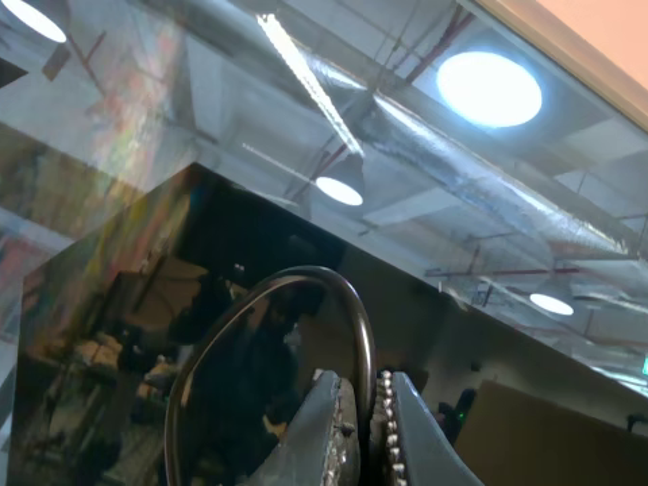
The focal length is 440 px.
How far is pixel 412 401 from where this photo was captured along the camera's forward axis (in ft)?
0.251

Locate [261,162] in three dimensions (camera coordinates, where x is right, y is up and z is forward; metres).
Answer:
(-0.086, 0.112, 0.626)

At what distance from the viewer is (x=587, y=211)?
0.776 metres

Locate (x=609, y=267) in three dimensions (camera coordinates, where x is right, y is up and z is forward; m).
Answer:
(0.557, -0.049, 0.802)

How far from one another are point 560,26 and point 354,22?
32.3cm

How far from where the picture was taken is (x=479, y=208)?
0.729 meters

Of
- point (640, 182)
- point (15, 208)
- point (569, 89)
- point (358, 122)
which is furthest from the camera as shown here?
point (640, 182)

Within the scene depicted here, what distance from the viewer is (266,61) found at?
615 millimetres

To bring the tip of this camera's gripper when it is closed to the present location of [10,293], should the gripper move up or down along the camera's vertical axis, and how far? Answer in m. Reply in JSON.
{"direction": "down", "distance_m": 0.027}

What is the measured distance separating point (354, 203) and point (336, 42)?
23.2 cm

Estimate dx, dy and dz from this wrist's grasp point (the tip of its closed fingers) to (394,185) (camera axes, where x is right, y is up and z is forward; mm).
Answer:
(103, 124, 586)

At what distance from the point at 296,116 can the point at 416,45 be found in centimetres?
21.1

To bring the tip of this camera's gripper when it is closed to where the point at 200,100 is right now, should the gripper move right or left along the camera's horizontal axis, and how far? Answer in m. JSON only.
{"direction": "left", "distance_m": 0.172}

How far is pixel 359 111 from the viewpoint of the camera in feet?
2.151

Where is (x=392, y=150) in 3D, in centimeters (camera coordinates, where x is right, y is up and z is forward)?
(10.7, 14.4, 67.6)

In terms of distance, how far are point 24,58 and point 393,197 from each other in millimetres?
502

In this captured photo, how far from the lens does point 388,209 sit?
67.6 cm

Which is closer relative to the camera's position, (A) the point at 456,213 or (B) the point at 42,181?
(B) the point at 42,181

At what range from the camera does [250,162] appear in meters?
0.622

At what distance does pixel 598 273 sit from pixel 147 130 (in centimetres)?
81.1

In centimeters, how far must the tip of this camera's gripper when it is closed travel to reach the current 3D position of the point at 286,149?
56.8

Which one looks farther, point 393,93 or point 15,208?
point 393,93

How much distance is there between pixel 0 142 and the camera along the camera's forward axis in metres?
0.553

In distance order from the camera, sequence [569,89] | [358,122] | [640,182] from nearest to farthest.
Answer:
[358,122] → [569,89] → [640,182]

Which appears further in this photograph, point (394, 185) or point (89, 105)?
point (394, 185)

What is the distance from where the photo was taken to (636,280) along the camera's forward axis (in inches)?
32.20

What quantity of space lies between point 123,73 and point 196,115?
0.319 feet
